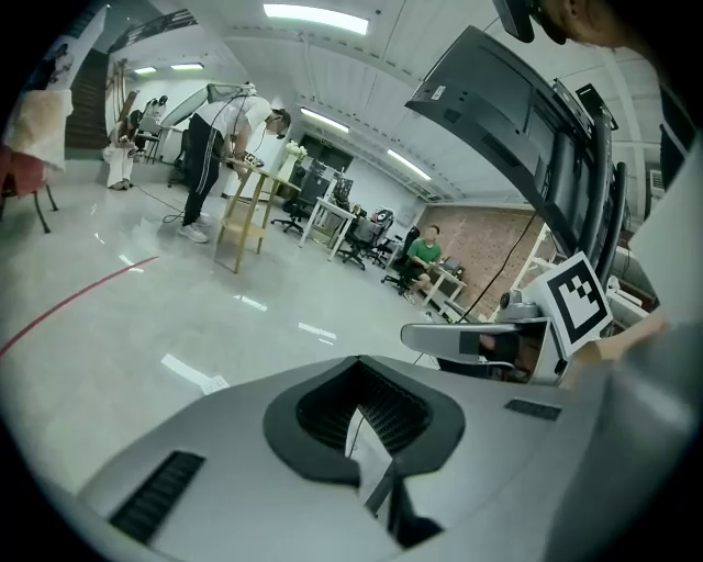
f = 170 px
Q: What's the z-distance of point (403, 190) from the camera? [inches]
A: Approximately 191.0 inches.
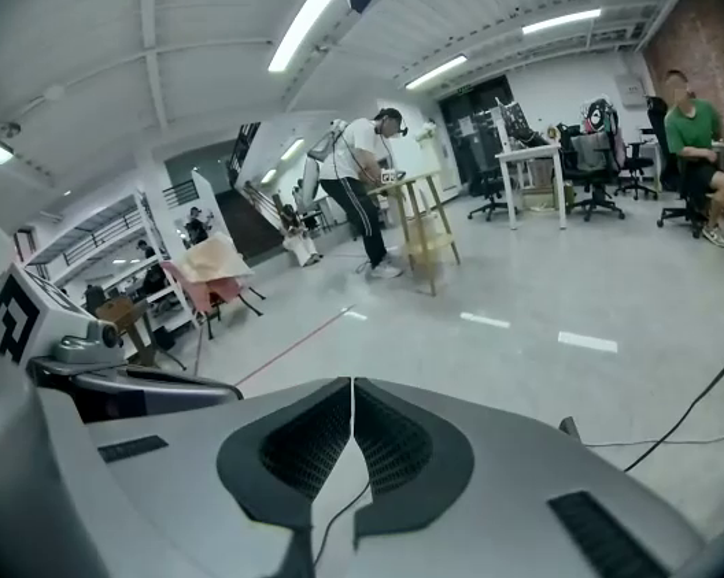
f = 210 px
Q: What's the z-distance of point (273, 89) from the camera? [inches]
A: Approximately 85.8 inches.
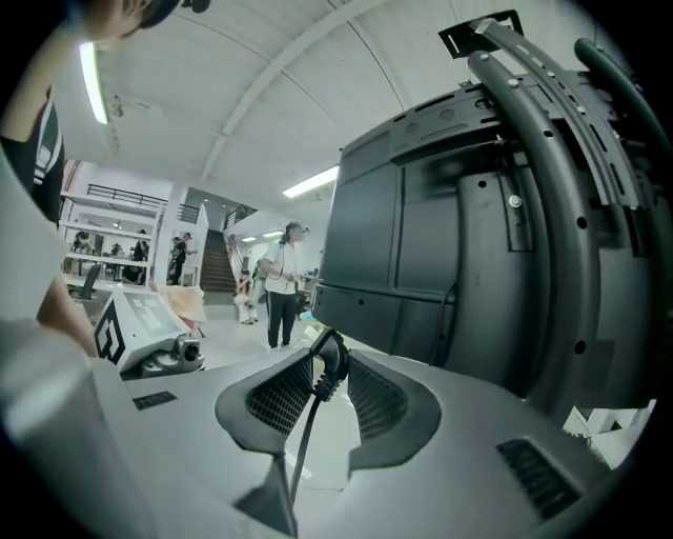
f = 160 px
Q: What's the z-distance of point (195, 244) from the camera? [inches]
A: Approximately 152.8 inches.
